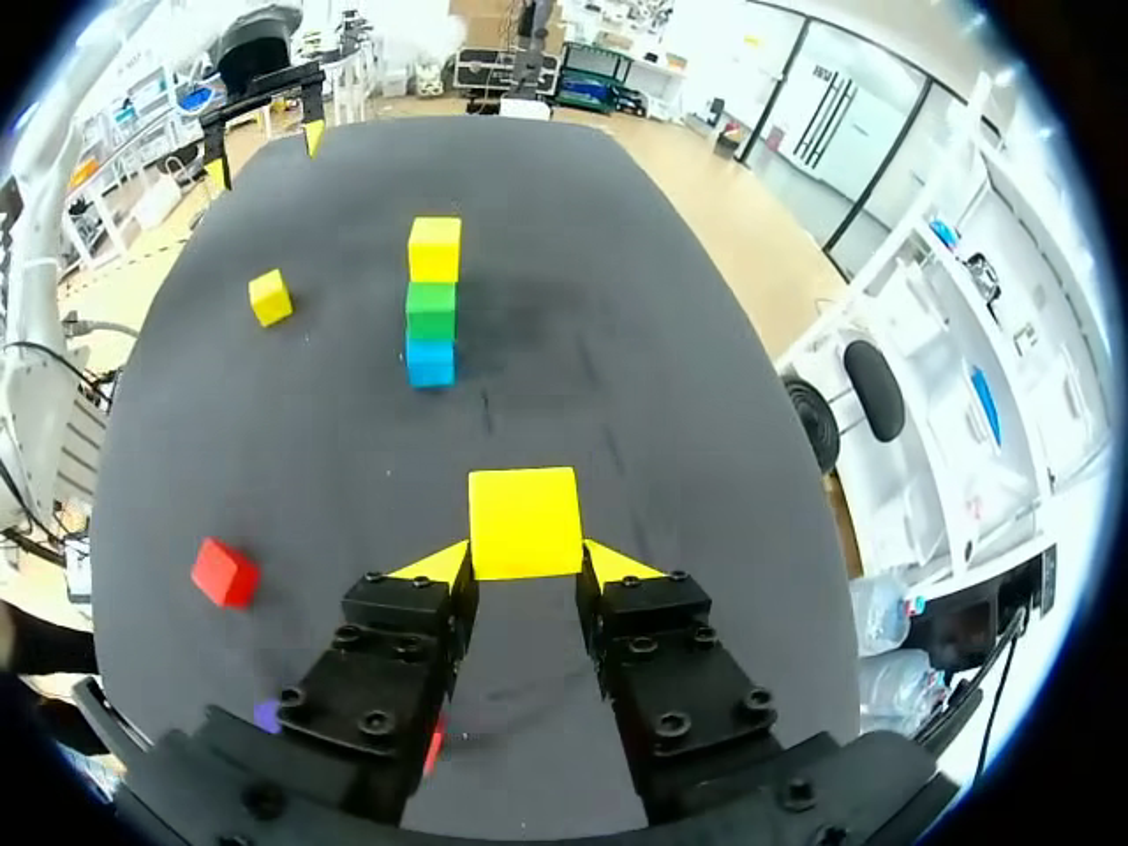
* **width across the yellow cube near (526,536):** 3.2 cm
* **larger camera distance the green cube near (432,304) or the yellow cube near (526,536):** the green cube
